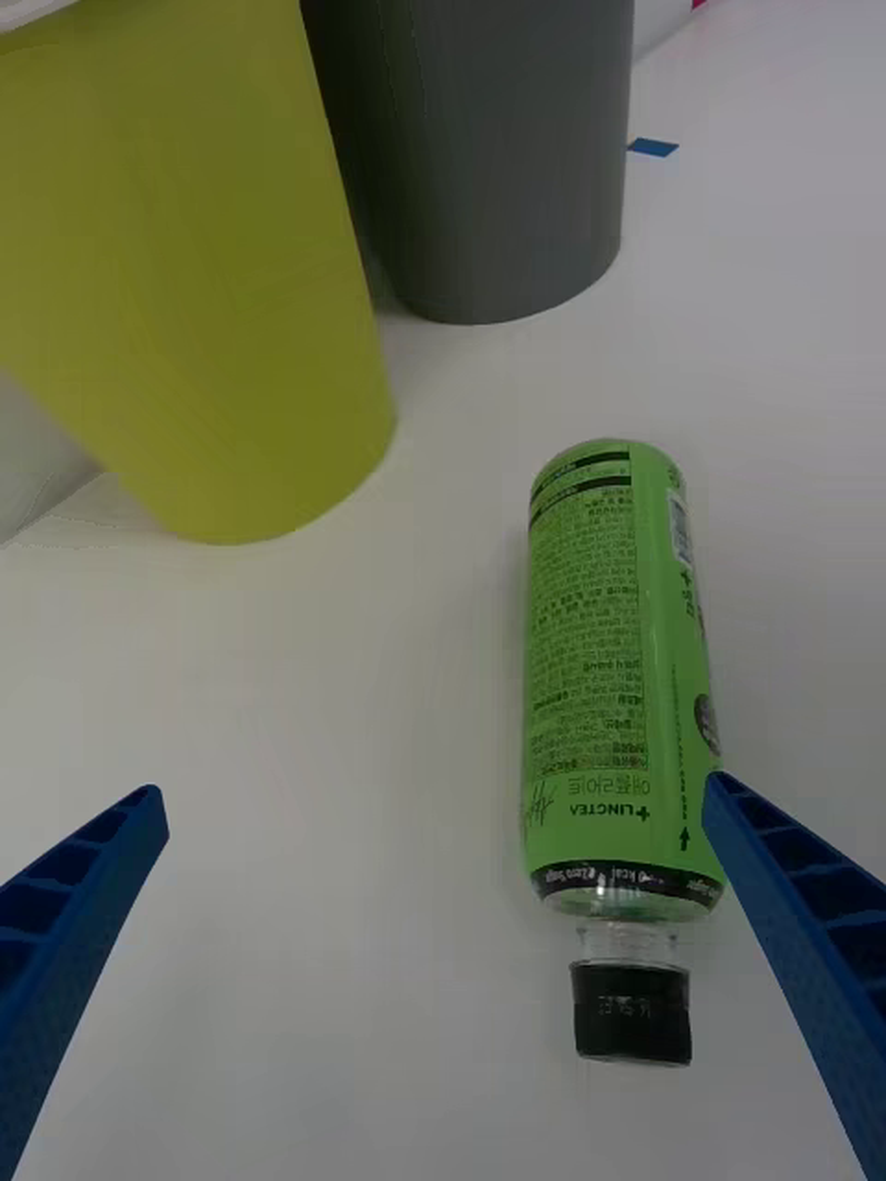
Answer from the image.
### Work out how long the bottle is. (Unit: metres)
It's about 0.202 metres long.

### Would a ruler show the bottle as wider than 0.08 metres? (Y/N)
N

